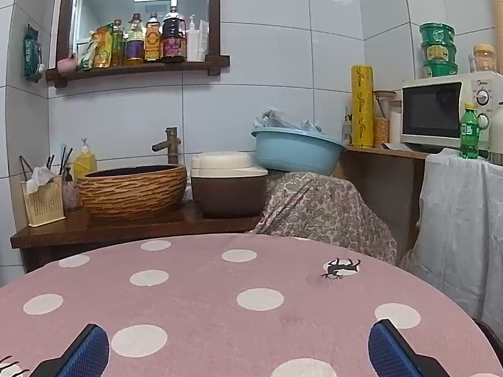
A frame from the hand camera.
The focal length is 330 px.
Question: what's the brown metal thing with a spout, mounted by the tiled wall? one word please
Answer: faucet

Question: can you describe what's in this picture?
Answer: a robot's gripper tips reach over a table with a pink spotted cloth, in a tiled room with a counter, basins and shelves of bottles behind it.

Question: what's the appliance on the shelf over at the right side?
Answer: it's a white microwave with a dark door.

Question: I'd like to know the width of the blue basin at (295, 149). I need it in millimetres.
Answer: Just about 142 millimeters.

Question: What's the range from the camera to the microwave at (443, 110)? I need it in millimetres.
Answer: About 861 millimeters from the camera.

Question: So how far away from us is the pink polka-dot cloth at (216, 353) in this picture? I need it in millimetres.
Answer: It's about 351 millimeters away.

